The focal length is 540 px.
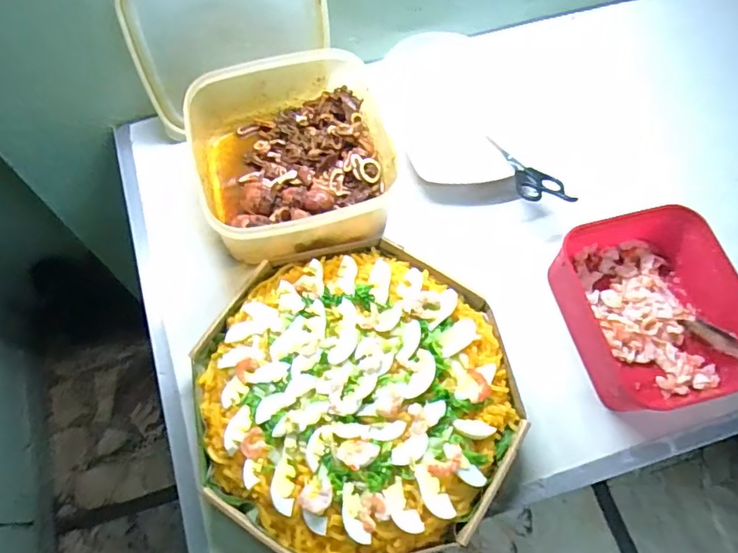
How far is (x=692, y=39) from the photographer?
78.5 cm

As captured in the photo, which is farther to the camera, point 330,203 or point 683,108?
point 683,108

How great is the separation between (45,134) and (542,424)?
26.53 inches

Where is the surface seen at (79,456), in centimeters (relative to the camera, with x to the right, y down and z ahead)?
(-65.4, 40.5, 116.6)

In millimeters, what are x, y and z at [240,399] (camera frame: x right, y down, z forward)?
(-122, 117, 500)

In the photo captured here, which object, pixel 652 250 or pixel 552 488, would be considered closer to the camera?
pixel 552 488

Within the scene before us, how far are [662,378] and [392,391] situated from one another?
29.1 cm

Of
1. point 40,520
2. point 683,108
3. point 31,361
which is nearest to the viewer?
point 683,108

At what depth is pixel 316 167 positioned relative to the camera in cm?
62.2

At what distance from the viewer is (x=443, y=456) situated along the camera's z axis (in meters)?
0.49

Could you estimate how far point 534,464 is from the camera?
0.55m

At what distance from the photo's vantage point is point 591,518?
116.9 centimetres

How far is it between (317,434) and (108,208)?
1.658 ft

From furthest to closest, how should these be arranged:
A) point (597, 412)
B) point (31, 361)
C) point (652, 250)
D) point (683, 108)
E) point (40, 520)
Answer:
point (31, 361), point (40, 520), point (683, 108), point (652, 250), point (597, 412)

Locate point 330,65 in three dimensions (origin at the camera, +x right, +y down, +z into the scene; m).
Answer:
(-0.047, -0.252, 0.637)

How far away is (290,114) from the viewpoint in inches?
25.36

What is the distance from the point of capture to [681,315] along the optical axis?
0.60 metres

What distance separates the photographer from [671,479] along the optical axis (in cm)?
120.0

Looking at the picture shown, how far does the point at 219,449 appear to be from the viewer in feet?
1.59

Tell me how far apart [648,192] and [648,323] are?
0.20 m

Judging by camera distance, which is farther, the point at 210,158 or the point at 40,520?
the point at 40,520

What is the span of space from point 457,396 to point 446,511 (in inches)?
4.06

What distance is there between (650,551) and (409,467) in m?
0.96
